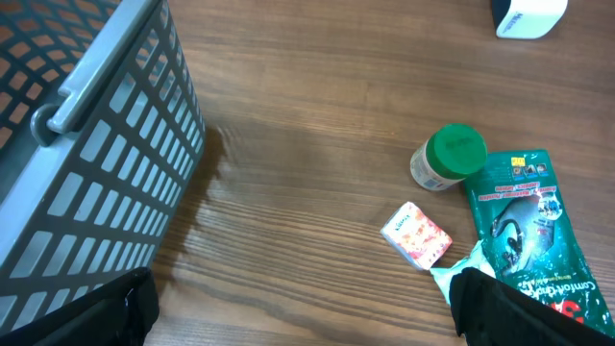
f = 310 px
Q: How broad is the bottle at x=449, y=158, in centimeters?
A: 6
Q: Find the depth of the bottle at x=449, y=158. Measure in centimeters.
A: 37
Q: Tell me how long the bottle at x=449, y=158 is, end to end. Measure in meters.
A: 0.10
